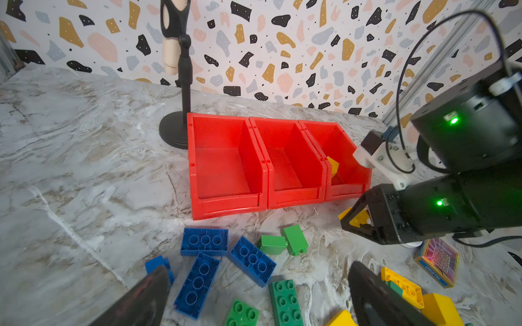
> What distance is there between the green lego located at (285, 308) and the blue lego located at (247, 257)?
7.7 centimeters
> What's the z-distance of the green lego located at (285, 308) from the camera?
23.6 centimeters
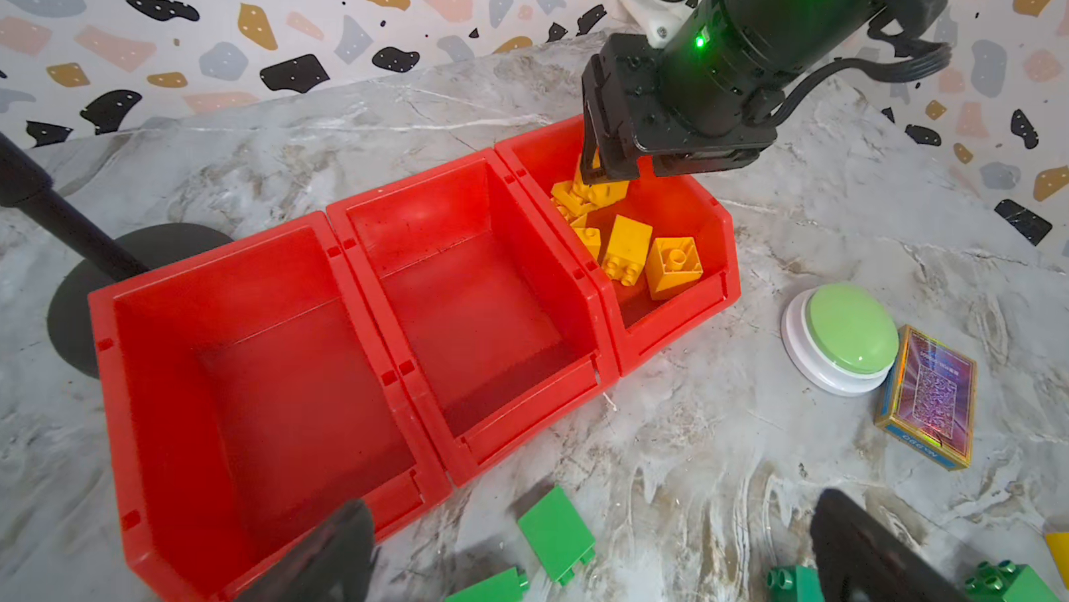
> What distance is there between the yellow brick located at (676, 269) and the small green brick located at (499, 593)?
22.6 centimeters
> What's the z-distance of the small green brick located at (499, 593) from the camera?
23.4 centimeters
